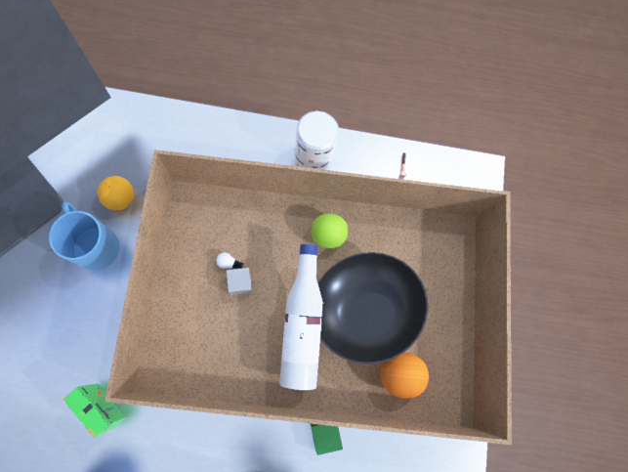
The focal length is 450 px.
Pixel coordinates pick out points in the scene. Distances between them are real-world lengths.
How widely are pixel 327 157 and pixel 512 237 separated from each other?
1.10m

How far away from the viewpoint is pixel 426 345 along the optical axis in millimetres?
803

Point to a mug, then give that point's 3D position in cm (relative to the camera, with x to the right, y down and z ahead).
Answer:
(82, 238), at (-42.4, 0.5, 79.9)

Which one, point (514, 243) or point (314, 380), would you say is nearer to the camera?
point (314, 380)

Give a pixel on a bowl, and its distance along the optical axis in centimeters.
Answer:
[371, 308], 79.4 centimeters

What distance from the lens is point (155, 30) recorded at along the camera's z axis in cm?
176.6

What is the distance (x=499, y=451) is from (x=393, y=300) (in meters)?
1.01

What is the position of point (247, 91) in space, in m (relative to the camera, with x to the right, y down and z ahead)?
(-0.258, -0.557, 1.730)

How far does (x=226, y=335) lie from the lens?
0.78 m

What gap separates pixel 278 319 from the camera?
793 mm

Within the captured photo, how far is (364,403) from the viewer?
76.8 cm

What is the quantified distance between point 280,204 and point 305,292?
0.21 metres

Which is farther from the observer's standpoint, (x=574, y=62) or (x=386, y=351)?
(x=574, y=62)

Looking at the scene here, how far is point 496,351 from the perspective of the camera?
0.73m

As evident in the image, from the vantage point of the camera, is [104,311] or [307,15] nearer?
[104,311]

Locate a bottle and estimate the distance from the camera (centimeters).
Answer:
(302, 325), 70.0 centimeters

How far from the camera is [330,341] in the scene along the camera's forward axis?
2.470 feet

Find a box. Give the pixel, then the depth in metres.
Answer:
(94,408), 0.653 metres

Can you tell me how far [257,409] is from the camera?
68.1cm

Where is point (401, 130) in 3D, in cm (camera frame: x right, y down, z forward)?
(33.6, -40.4, 174.1)

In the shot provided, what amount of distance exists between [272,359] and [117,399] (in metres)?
0.26
